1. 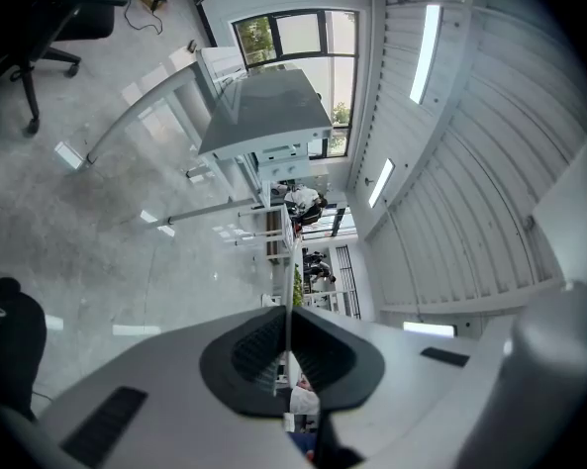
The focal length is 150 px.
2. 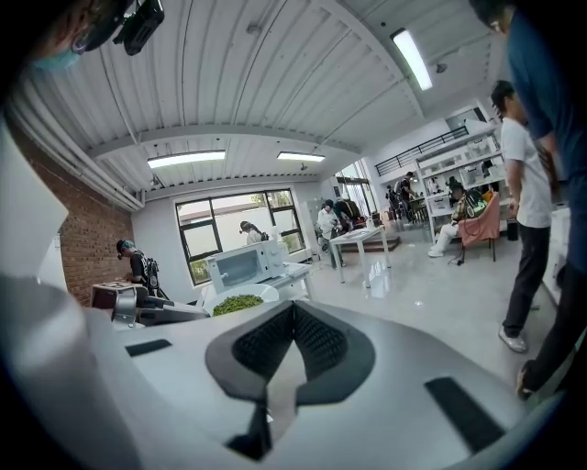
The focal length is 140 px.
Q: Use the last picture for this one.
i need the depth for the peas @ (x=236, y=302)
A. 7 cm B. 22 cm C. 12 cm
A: B. 22 cm
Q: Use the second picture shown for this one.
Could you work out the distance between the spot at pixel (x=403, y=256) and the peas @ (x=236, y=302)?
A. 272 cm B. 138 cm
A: A. 272 cm
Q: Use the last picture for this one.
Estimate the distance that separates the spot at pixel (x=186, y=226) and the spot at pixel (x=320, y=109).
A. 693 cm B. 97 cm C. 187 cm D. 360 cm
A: D. 360 cm
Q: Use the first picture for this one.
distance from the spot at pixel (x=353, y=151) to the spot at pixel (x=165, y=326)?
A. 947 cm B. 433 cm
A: B. 433 cm
